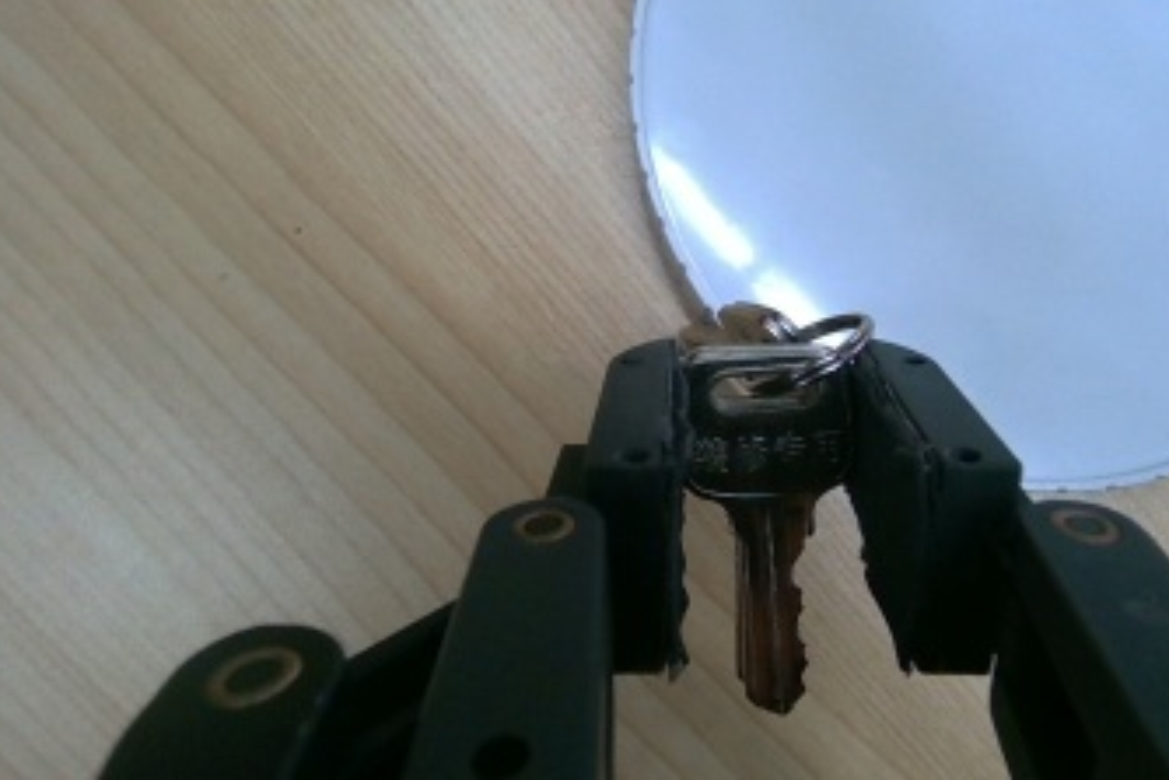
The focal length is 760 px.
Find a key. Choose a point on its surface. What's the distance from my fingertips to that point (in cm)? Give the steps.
Where the fingertips would meet: at (762, 404), depth ≈ 11.2 cm
Key: at (768, 463), depth ≈ 9.9 cm
Forward = object depth − fingertip depth = 9.9 − 11.2 = -1.3 cm
Right of the fingertips ≈ 0.0 cm
Down from the fingertips ≈ 0.7 cm
Total distance = √(forward² + right² + down²) = √((-1.3)² + 0.0² + 0.7²) = 1.5 cm
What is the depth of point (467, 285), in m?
0.16
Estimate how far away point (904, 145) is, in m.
0.16
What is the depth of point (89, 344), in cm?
15.9
